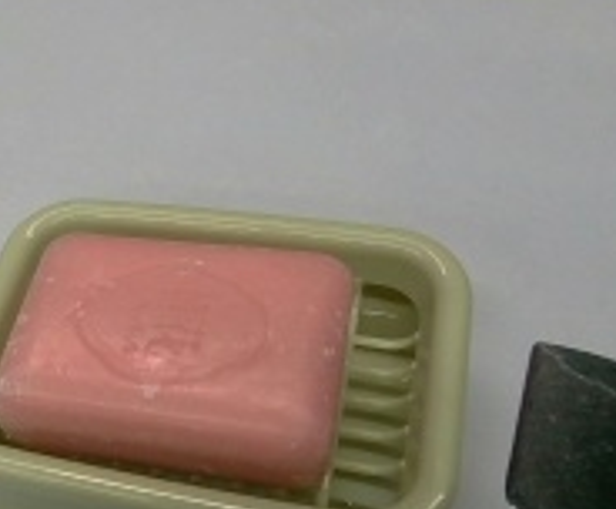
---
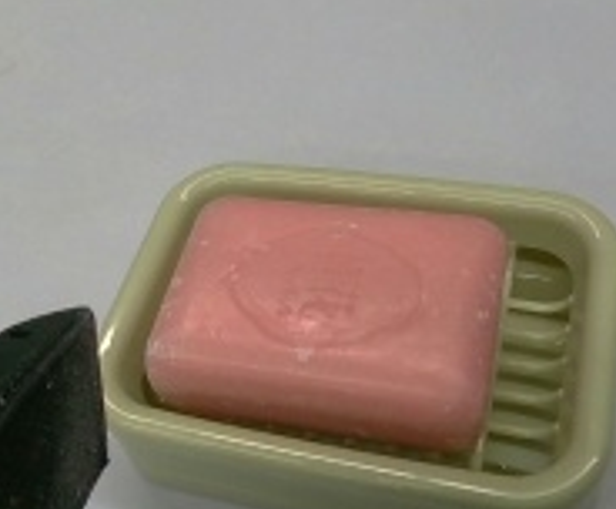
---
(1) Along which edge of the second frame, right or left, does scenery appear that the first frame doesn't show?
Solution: Left.
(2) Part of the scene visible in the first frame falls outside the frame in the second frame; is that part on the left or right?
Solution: Right.
